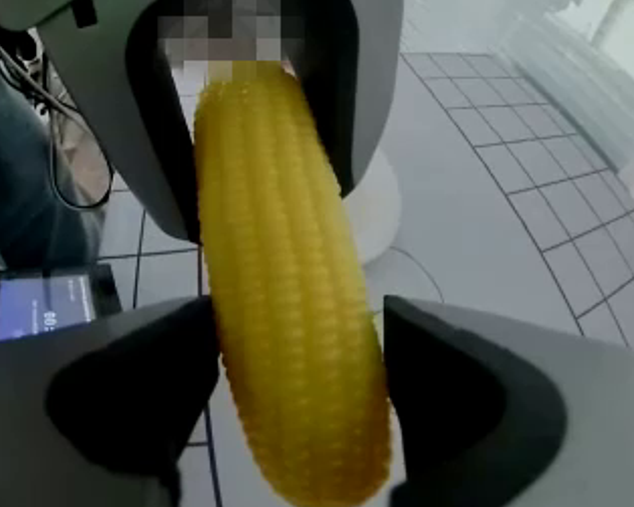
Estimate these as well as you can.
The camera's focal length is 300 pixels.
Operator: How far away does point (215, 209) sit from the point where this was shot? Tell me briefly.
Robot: Somewhere near 8.1 centimeters.
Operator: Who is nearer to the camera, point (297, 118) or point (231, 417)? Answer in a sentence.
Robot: Point (297, 118) is the nearer one.
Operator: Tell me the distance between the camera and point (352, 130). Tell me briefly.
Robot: 9.9 centimeters from the camera.
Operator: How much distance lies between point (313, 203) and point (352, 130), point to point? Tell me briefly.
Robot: Best guess: 3.1 centimeters.
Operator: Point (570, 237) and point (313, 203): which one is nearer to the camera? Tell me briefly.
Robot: Point (313, 203), it seems.
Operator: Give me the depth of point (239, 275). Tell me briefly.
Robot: Around 8.4 centimeters.
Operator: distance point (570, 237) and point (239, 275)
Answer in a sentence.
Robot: They're about 33.3 centimeters apart.
